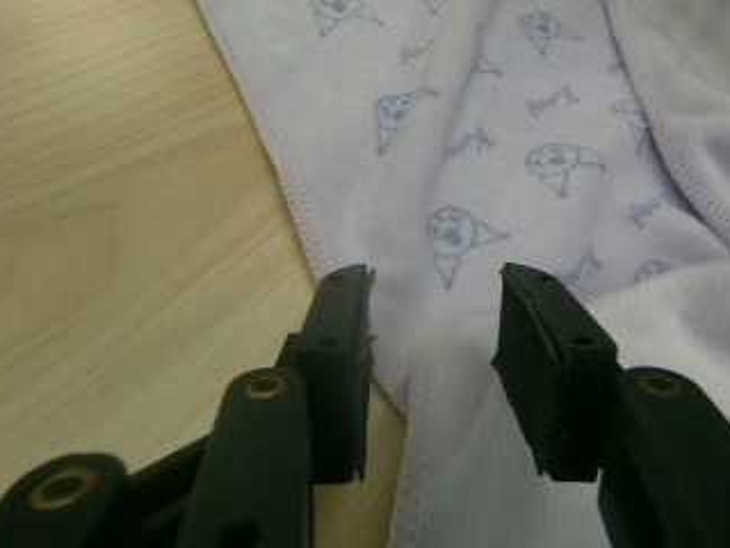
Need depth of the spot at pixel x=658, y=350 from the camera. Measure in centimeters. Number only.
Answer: 14.3
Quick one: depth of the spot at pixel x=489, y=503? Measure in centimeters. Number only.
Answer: 10.3
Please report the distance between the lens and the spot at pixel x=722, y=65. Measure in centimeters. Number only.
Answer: 23.8
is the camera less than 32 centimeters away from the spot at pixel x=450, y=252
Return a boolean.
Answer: True
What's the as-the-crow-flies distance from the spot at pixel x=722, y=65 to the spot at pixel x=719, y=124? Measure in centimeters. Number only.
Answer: 7.1
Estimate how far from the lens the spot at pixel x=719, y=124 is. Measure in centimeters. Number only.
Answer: 19.4
